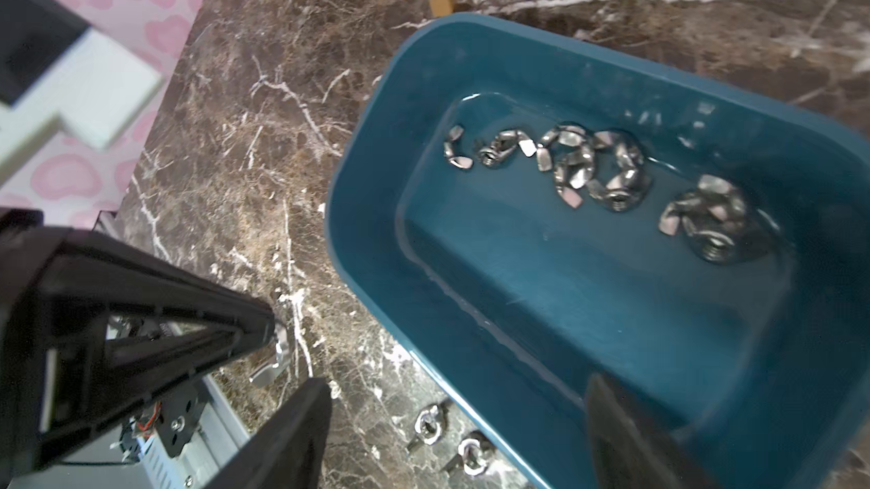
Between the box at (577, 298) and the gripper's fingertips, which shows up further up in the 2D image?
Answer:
The box at (577, 298).
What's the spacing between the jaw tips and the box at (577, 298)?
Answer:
13.1 cm.
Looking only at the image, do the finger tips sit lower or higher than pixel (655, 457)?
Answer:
Higher.
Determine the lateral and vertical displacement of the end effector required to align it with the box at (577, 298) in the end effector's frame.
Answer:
Right 7.3 cm / down 5.1 cm.
